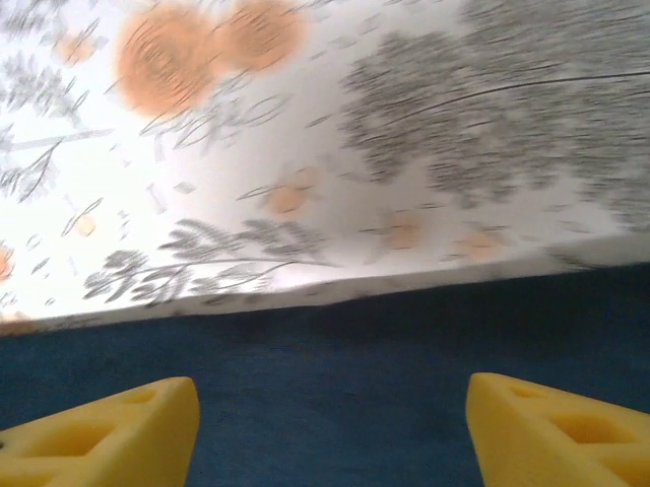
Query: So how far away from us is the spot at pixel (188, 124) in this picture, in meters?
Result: 0.163 meters
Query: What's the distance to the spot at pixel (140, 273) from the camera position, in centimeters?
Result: 16.6 centimeters
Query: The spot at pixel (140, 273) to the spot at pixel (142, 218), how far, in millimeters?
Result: 23 millimeters
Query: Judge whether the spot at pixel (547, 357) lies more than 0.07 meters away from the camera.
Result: yep
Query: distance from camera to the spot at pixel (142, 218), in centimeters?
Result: 16.6 centimeters
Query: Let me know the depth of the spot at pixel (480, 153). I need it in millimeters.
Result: 148 millimeters
